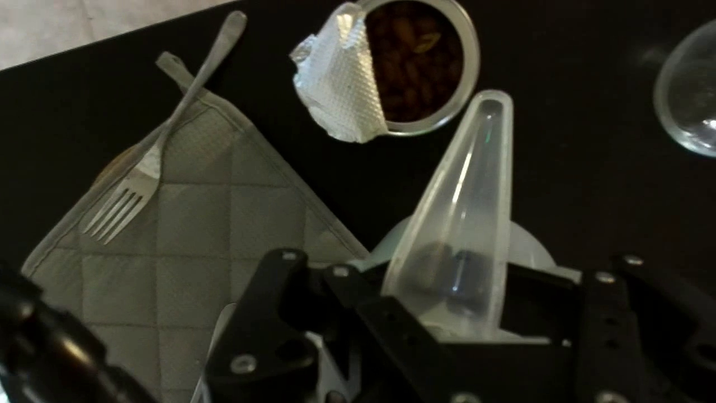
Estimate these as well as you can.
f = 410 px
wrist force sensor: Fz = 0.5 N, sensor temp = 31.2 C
I want to know how far the spot at (x=83, y=136) is from the camera.
29.7 centimetres
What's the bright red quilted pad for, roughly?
It's grey, not red; looks like a pot holder.
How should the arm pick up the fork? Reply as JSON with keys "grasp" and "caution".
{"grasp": "pinch across the handle", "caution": "keep the tines from snagging the quilted fabric"}
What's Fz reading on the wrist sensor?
0.5 N
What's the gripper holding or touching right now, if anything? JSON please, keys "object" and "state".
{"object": "translucent tapered plastic piece, rounded at the tip", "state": "appears to be between the jaws; firm grip not confirmed"}
The can at (x=471, y=59) nearer to the lens than the spot at (x=254, y=247)?
yes
